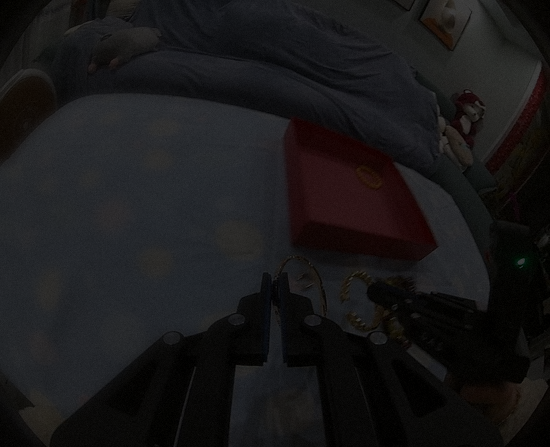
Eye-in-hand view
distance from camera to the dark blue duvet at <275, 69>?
Around 878mm
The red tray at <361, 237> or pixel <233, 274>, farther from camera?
The red tray at <361, 237>
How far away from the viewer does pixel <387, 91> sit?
Around 1016mm
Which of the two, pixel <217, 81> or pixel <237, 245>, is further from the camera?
Pixel <217, 81>
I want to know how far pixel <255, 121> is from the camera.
Around 397mm
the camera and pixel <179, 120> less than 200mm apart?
No
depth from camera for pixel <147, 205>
Around 208mm
